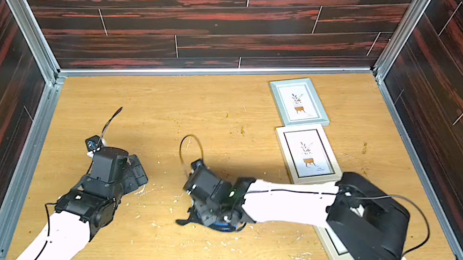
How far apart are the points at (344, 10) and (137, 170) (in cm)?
78.4
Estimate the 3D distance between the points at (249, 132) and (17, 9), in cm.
79.2
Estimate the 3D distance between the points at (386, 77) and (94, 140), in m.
1.052
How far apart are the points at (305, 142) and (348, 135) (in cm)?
14.3
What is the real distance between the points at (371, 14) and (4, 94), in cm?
112.9
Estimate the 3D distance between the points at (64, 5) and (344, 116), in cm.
94.2
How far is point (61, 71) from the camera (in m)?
1.275
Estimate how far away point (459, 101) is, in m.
0.877
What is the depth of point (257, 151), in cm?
103.2
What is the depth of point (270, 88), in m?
1.169
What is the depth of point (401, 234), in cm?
49.4
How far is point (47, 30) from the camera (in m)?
1.128
